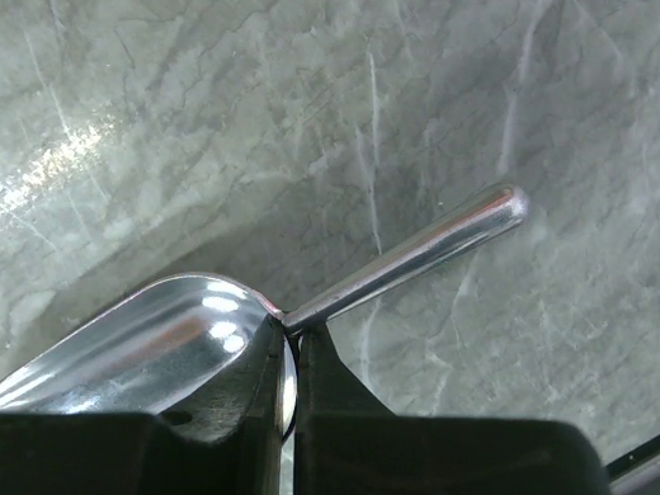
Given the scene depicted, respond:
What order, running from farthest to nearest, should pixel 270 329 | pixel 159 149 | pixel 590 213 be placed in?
pixel 590 213 → pixel 159 149 → pixel 270 329

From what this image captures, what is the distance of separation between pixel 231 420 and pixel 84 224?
10.6cm

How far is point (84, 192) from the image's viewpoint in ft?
0.493

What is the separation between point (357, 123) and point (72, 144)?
8.6 centimetres

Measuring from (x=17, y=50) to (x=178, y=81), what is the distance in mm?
44

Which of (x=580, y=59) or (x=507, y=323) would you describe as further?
(x=507, y=323)

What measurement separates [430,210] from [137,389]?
11.6cm

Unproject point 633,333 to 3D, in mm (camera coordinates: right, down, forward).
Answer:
(117, 33, 193)

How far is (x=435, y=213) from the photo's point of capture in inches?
6.61

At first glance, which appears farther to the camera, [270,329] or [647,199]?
[647,199]

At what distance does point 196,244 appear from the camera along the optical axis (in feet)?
0.524

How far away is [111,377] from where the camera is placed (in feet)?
0.538

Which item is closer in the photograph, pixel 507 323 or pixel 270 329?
pixel 270 329

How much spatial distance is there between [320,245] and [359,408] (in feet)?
0.293

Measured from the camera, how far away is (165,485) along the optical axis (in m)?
0.036

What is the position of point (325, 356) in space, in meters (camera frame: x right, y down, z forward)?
(-0.001, 0.024, 0.109)

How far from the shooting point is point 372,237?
0.167 metres

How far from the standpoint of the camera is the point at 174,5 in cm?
14.0

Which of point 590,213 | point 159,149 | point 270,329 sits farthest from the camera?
point 590,213

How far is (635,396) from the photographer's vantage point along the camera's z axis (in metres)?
0.202

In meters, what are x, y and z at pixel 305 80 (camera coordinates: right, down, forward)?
(-0.007, -0.050, 0.150)

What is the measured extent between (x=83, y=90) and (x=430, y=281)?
0.125 m

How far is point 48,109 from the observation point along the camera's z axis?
0.468ft
